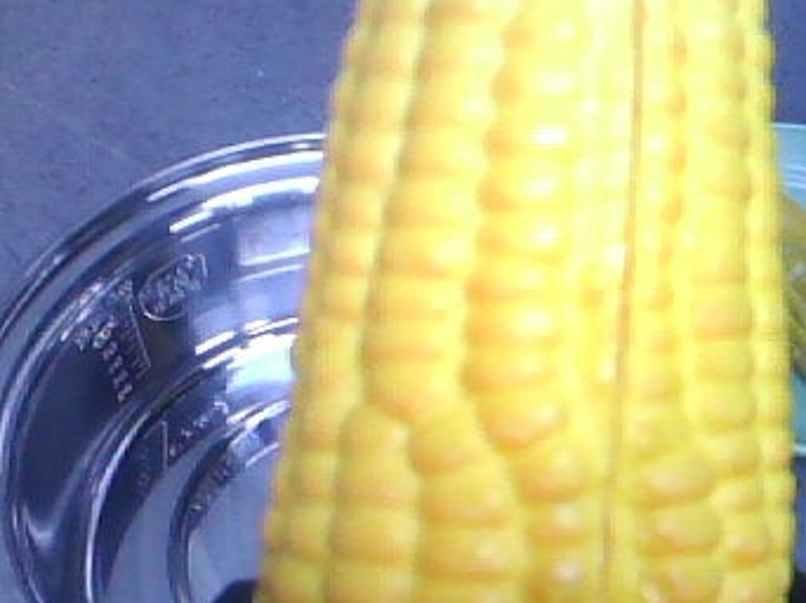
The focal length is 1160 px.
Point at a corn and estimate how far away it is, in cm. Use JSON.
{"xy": [524, 573], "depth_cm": 8.6}
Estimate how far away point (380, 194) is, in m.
0.090
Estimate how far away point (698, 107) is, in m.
0.091
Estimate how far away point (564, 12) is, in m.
0.088
